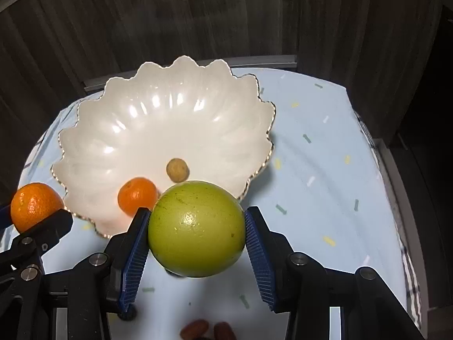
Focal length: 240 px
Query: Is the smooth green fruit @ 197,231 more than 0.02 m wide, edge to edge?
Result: Yes.
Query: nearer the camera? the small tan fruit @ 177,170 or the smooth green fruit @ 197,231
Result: smooth green fruit
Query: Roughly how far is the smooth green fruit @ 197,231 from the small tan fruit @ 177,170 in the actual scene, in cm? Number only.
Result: 19.3
